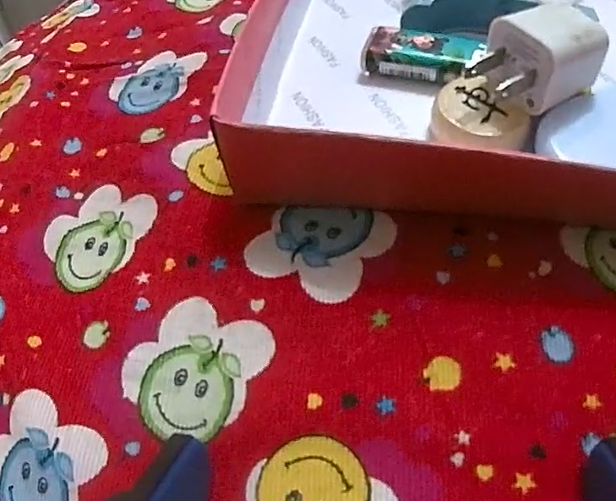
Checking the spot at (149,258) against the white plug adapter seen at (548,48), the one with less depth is the white plug adapter seen at (548,48).
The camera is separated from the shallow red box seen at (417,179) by 12.8 cm.
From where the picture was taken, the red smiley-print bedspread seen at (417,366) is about 12.0 cm away.
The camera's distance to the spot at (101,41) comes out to 22.4 cm.
